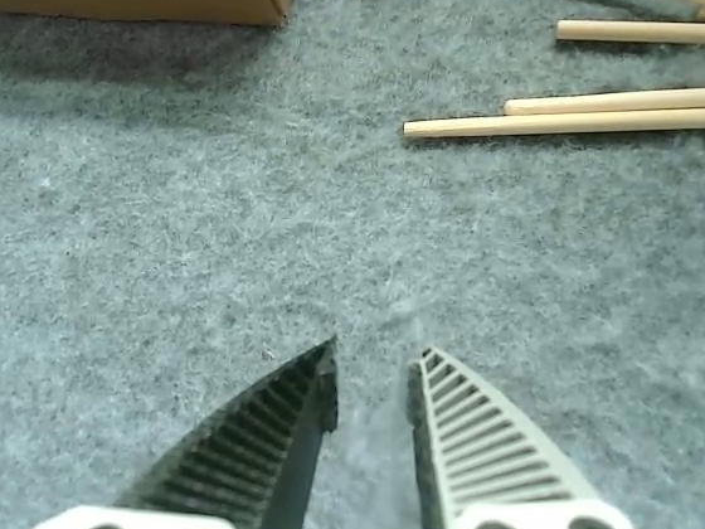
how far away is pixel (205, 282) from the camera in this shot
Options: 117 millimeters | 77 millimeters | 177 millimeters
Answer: 177 millimeters
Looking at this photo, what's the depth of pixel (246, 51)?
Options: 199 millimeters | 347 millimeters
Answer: 199 millimeters
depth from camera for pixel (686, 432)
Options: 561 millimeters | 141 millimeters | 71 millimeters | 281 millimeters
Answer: 141 millimeters
